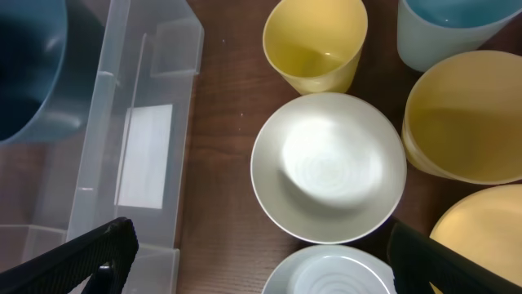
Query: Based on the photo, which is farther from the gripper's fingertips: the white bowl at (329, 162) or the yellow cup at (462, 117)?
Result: yellow cup
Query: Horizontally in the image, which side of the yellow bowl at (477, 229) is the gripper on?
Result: left
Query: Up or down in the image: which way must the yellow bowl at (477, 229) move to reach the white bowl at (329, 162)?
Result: up
